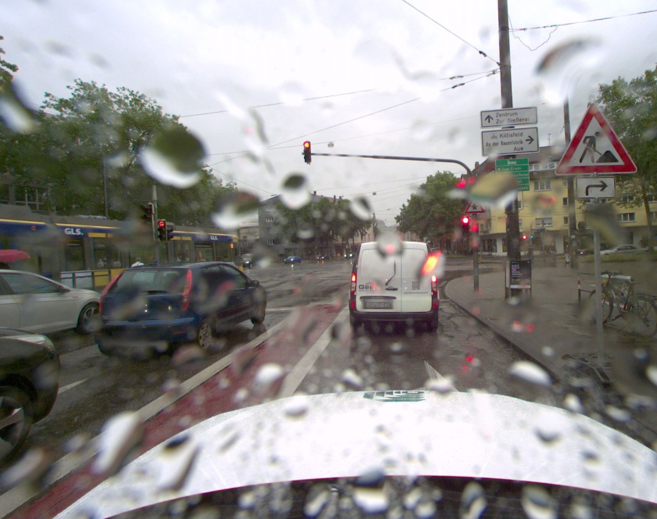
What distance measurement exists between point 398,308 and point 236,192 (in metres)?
81.1

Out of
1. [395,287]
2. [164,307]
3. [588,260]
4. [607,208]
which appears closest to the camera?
[164,307]

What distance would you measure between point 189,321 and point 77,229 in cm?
1231

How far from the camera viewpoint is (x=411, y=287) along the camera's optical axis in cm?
679

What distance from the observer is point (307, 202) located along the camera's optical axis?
265ft

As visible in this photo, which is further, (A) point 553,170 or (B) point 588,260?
(B) point 588,260

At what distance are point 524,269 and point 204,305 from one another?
9125mm

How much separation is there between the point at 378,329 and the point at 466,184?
6.78m

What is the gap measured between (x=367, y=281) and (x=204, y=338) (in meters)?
2.88

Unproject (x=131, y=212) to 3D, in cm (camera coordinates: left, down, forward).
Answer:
(2104, -515, 4478)

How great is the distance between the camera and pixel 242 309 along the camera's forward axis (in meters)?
7.65

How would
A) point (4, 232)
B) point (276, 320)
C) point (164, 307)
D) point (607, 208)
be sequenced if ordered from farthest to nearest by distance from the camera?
point (607, 208), point (4, 232), point (276, 320), point (164, 307)

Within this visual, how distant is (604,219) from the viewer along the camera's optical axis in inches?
1850

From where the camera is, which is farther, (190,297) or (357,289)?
(357,289)

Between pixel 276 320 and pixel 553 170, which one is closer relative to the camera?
pixel 553 170

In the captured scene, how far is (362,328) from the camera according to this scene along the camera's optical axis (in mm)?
6840

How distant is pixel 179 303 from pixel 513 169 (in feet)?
31.8

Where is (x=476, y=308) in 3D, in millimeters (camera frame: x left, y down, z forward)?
(-3797, 1260, 9036)

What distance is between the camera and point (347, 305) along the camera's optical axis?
6.99 m

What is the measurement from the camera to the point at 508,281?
10844mm

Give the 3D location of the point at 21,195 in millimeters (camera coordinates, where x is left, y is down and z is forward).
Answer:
(36137, -7677, 51189)

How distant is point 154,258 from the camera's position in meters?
6.17

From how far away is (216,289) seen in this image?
6.47m
